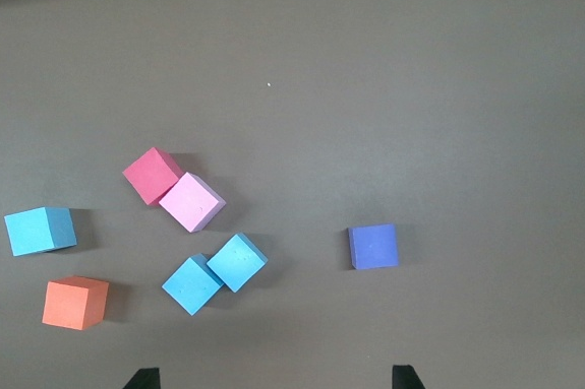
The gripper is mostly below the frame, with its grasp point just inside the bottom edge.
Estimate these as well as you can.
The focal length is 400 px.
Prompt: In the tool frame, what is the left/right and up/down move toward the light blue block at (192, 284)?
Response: Shift 141 millimeters left and 64 millimeters down.

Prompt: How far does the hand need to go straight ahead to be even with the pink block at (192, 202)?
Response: Estimated 401 millimeters.

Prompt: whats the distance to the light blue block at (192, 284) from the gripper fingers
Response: Roughly 421 millimeters.

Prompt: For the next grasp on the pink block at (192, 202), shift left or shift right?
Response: The answer is left.

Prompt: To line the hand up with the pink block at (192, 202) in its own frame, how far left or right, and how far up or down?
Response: It's 140 millimeters left and 53 millimeters up in the gripper's frame.

